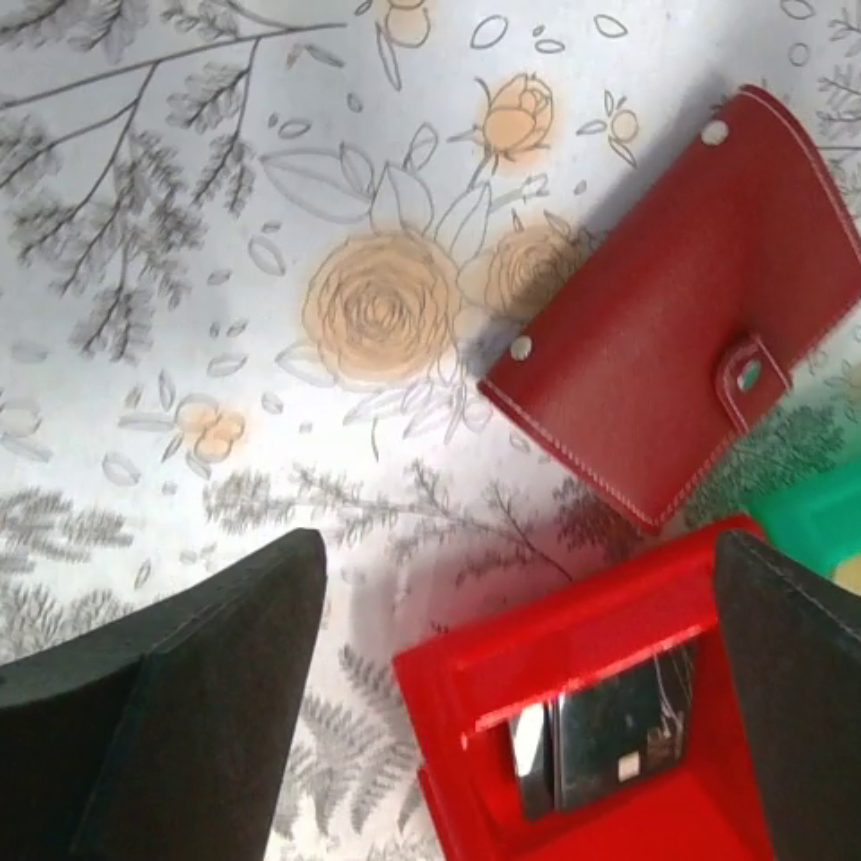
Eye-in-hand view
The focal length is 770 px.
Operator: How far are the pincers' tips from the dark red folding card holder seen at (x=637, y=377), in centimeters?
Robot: 7.4 centimeters
